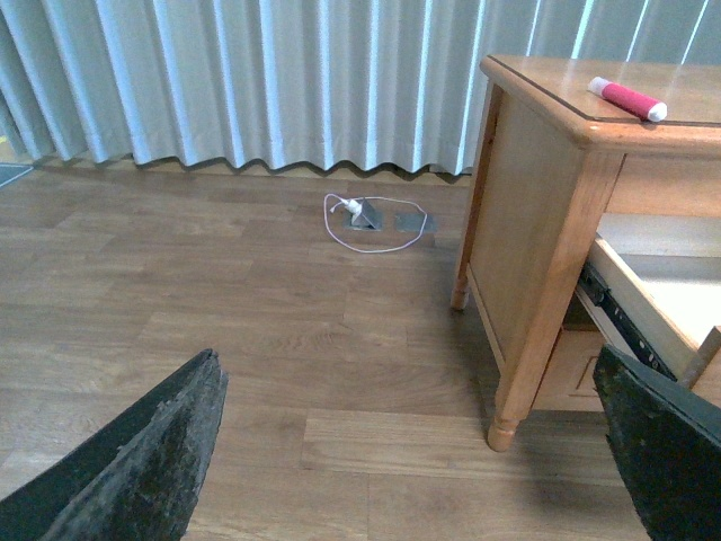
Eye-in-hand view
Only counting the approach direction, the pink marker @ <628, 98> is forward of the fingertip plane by 356 mm.
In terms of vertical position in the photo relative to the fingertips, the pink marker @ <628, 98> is further up.
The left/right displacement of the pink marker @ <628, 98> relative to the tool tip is 237 mm right.
